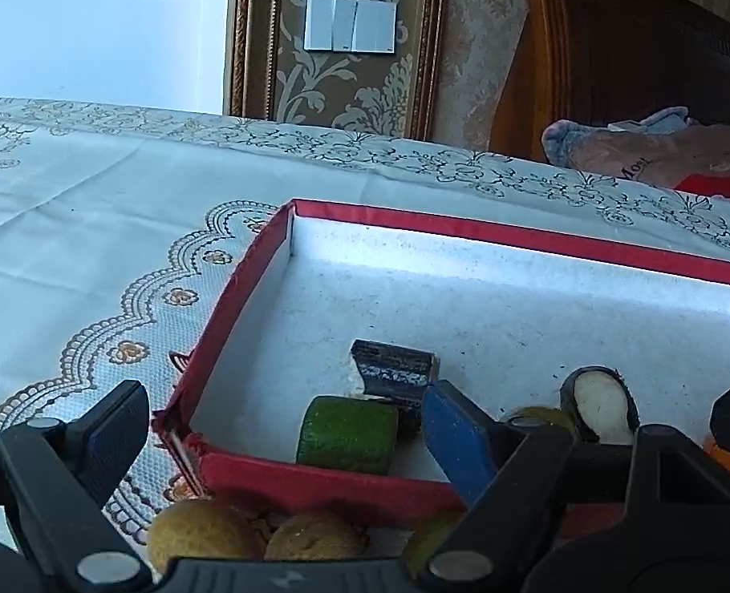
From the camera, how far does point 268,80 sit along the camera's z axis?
0.867 m

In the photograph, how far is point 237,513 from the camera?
160mm

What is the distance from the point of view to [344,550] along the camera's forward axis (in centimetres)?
15.1

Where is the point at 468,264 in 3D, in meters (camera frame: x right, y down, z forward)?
(0.059, -0.018, 0.342)

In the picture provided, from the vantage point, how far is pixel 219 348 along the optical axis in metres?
0.223

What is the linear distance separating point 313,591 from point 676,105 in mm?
1862

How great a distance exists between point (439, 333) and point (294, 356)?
7.6 cm

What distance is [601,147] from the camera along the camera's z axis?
1.083m

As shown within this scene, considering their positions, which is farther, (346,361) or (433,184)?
(433,184)

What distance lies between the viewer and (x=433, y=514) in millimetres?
167

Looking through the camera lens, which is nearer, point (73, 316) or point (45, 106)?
point (73, 316)

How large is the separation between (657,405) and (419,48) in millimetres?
901

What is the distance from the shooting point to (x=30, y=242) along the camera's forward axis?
316 millimetres

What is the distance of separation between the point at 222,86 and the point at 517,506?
2.818 ft

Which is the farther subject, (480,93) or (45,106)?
(480,93)

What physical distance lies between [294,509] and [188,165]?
1.196ft

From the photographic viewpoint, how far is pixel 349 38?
91.5cm

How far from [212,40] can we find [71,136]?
0.382m

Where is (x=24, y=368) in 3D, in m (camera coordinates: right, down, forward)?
(-0.142, 0.033, 0.224)

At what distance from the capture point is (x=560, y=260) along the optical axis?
0.340m

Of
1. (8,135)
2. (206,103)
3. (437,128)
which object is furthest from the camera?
(437,128)

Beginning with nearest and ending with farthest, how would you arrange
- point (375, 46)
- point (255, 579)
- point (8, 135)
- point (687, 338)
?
point (255, 579) → point (687, 338) → point (8, 135) → point (375, 46)

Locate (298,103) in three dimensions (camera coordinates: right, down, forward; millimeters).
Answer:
(-102, -308, 923)
